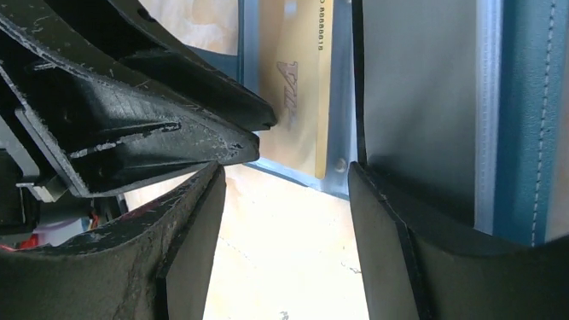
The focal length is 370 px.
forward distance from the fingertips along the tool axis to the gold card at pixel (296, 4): 6.5 cm
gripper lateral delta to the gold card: 0.3 cm right
